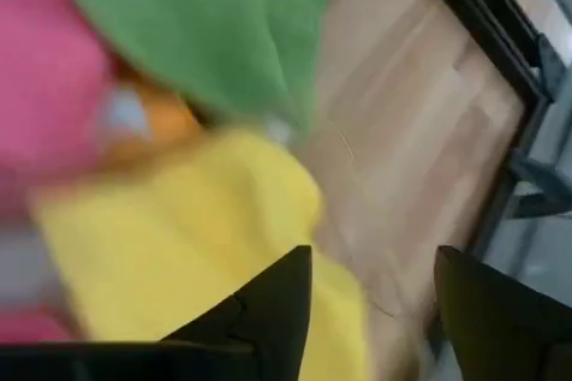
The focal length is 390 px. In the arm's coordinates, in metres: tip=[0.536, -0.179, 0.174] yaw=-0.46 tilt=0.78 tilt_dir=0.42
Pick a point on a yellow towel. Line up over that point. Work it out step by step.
Yellow towel: at (190, 251)
Where the gripper would land: (218, 270)
Error right in the image ≈ -0.031 m
Error up in the image ≈ 0.007 m
Image right, in the arm's axes = (cos(yaw), sin(yaw)) = (cos(-0.46), sin(-0.46)) = (0.896, -0.444)
Image up, in the arm's axes = (-sin(yaw), cos(yaw)) = (0.444, 0.896)
Move = error right × image right + error up × image up = -0.031 × (0.896, -0.444) + 0.007 × (0.444, 0.896) = (-0.025, 0.020) m
New position = tip + move = (0.536, -0.179) + (-0.025, 0.020) = (0.511, -0.159) m
Distance to move = √((-0.025)² + 0.020²) = 0.032 m
Lined up already (within 0.02 m)? 0.032 ≥ 0.02, so no
